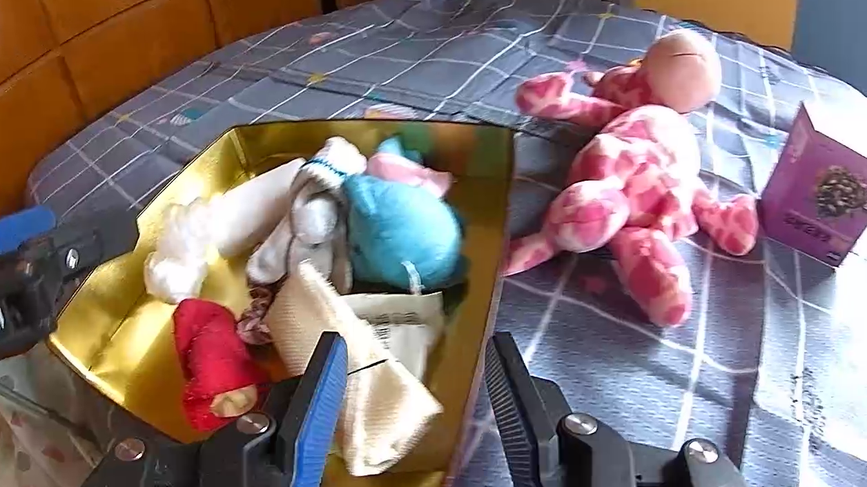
the blue plush @ <395, 222> breadth ... 7 centimetres
Euclidean the pink spotted plush giraffe @ <640, 116>–the fuzzy red sock @ <223, 378> ... 31 centimetres
the pink spotted plush giraffe-the fuzzy red sock @ <223, 378> closer to camera ... the fuzzy red sock
